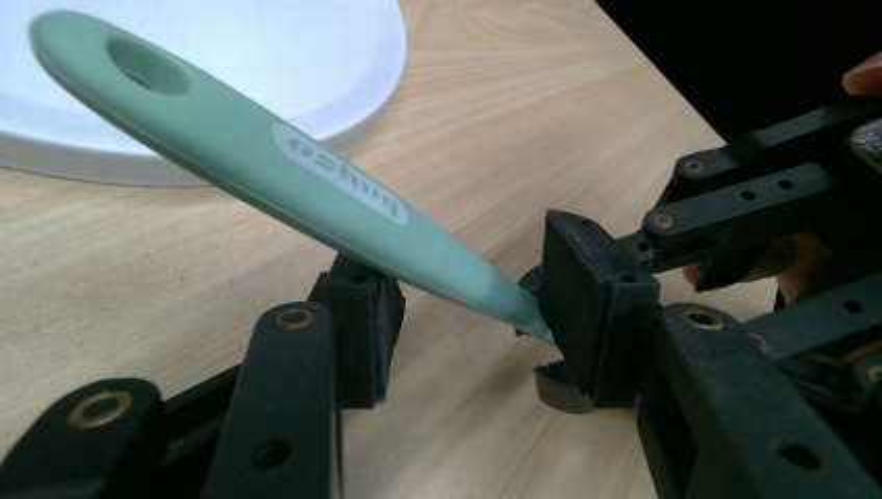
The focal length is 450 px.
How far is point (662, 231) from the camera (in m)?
0.117
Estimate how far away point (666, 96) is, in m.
0.395
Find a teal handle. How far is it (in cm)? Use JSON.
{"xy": [194, 119], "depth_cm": 5.7}
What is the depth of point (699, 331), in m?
0.068
